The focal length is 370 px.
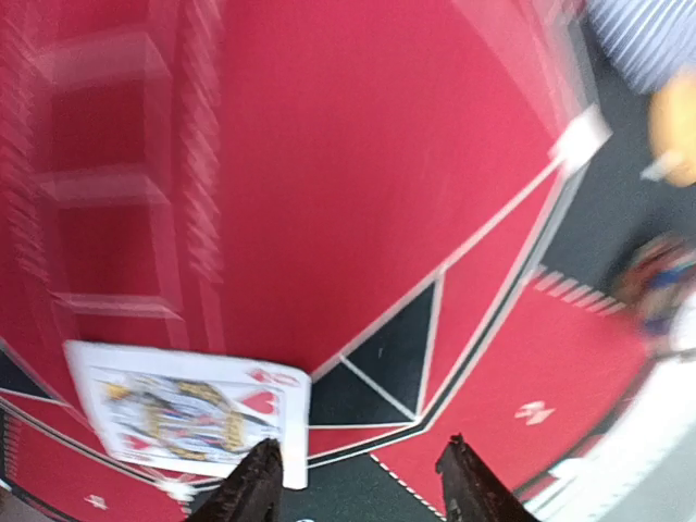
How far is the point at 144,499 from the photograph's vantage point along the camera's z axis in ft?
0.440

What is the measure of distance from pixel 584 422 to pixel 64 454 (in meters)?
0.252

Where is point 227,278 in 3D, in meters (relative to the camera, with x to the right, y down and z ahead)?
(-0.038, 0.002, 0.102)

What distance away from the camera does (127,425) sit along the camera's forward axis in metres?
0.116

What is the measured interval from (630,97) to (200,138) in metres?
0.140

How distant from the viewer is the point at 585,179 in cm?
10.3

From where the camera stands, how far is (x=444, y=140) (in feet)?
0.312

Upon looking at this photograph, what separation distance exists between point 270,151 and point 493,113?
6.3cm

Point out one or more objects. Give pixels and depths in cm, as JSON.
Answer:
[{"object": "face-up king", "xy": [190, 413], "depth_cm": 11.6}, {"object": "red mat", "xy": [359, 163], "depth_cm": 9.5}]

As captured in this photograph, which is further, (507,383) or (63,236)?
(507,383)

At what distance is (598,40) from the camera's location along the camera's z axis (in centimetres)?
8.6

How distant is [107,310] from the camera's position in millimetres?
101

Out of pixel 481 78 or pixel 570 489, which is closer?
pixel 481 78

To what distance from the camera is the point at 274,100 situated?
8.7 centimetres

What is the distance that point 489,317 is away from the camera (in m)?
0.116

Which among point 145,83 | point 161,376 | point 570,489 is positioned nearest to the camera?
point 145,83

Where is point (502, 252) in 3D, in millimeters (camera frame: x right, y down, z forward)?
(45, -6, 108)

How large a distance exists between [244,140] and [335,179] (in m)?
0.027
